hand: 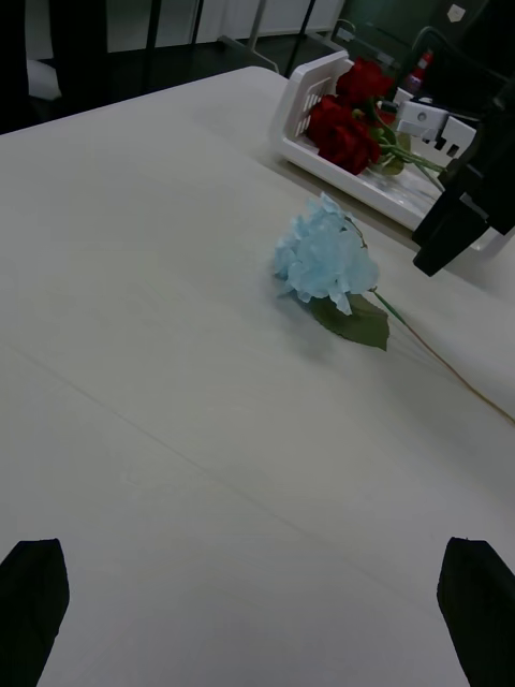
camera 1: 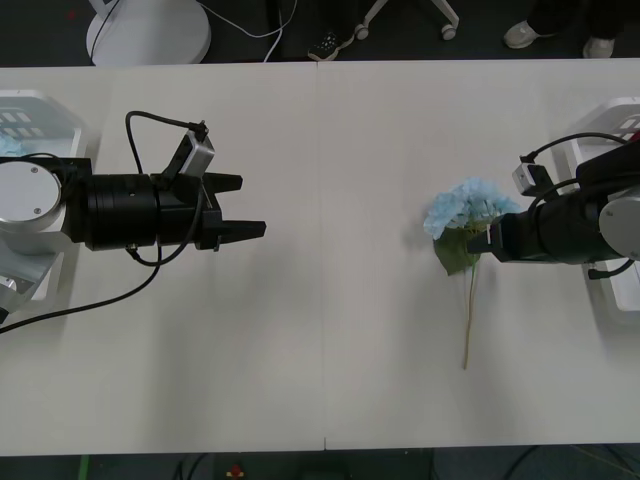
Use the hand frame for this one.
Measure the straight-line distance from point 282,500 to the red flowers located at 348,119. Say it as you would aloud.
twenty-three inches
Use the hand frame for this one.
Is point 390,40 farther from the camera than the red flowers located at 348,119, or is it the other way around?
point 390,40
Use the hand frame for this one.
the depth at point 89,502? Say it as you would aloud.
ten inches
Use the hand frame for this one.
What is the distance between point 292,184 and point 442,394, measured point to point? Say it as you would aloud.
fourteen inches
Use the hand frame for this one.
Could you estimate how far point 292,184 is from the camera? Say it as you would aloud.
twenty-four inches
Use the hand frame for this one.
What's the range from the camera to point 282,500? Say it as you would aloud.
eleven inches
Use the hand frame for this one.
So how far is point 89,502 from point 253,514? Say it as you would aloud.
four inches
